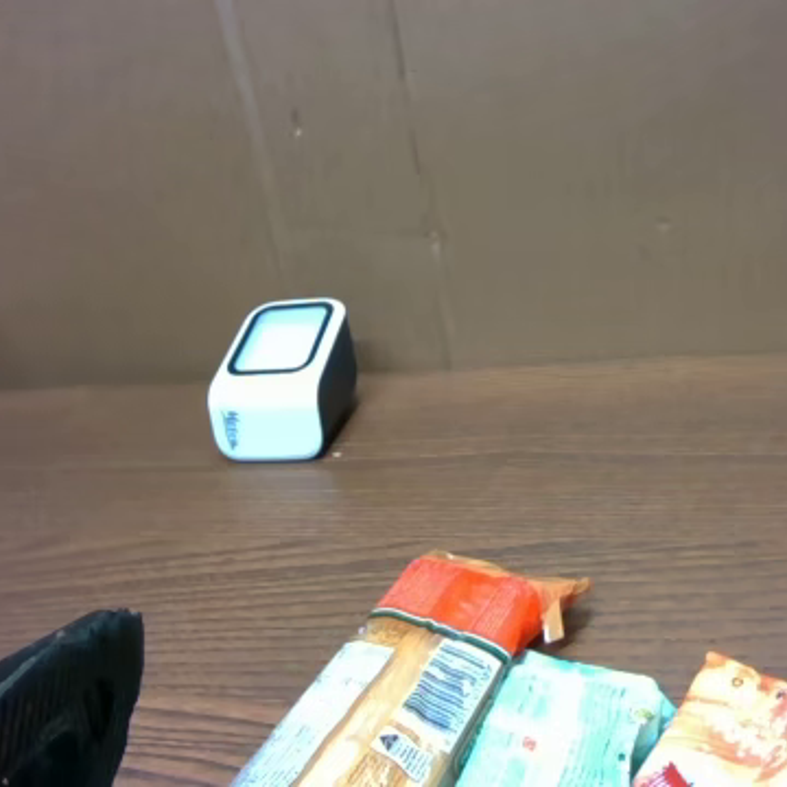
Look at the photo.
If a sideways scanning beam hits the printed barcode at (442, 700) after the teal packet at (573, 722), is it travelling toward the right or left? Left.
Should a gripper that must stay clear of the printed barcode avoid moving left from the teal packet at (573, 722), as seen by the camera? Yes.
